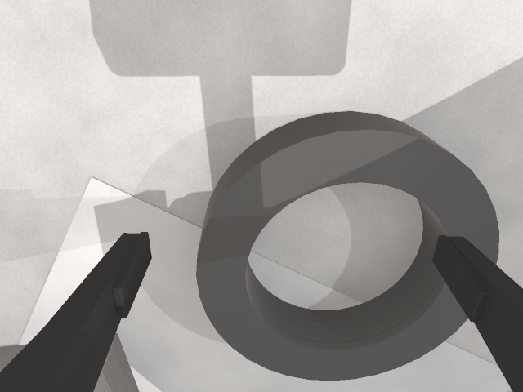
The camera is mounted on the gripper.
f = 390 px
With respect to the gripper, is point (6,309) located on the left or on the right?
Left.
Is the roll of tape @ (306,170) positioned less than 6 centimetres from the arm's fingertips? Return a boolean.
True
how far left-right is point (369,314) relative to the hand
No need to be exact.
Right 4 centimetres.
